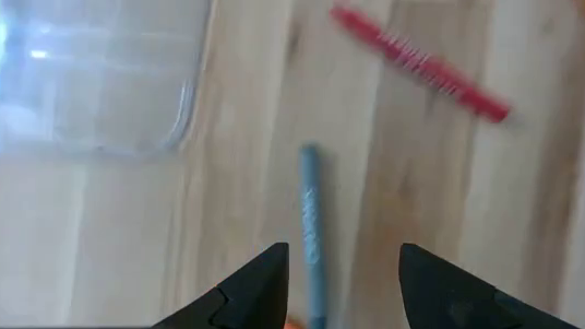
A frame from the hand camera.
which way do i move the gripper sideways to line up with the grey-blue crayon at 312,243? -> left
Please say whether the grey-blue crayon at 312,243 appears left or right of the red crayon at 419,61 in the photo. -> left
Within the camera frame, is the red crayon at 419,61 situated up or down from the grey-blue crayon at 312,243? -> up
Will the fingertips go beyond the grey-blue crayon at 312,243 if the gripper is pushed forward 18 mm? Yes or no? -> No
